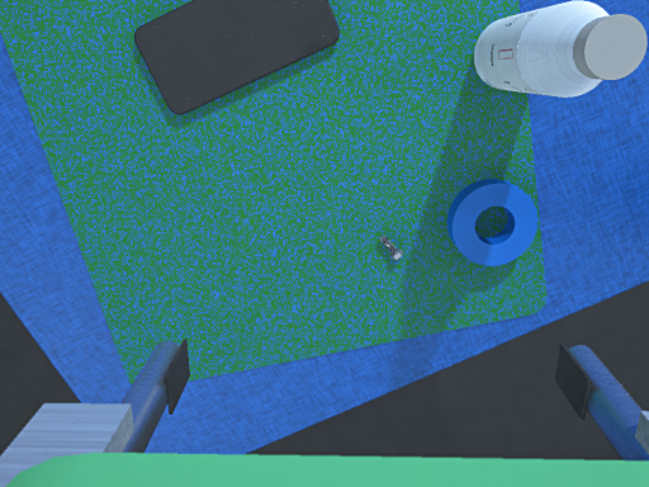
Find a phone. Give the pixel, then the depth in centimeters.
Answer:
[230,45], 40.5 centimeters

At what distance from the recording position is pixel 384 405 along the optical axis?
5.090ft

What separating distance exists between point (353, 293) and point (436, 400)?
1.179 metres

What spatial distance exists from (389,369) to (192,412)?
0.187 meters

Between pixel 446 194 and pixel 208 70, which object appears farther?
pixel 446 194

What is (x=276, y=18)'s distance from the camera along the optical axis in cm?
40.0

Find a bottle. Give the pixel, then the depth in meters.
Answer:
(559,50), 0.291 meters

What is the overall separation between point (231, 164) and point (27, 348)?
1316mm

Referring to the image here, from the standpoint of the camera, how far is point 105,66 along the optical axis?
0.417 meters

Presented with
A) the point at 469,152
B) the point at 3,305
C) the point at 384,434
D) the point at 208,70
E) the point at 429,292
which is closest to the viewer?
the point at 208,70

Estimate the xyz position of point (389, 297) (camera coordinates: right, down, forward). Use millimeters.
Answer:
(56, 46, 477)

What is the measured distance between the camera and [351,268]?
1.537 feet

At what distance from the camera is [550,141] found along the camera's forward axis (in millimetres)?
439

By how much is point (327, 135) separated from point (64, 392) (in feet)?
4.597

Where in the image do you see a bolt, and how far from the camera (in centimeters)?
(392,247), 45.6 centimeters

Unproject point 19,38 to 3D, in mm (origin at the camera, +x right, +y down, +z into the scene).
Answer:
(-226, -152, 410)

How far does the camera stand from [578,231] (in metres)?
0.463

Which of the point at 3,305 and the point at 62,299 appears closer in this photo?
the point at 62,299

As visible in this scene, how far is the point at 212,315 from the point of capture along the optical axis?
480 mm

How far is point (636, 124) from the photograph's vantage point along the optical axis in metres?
0.436
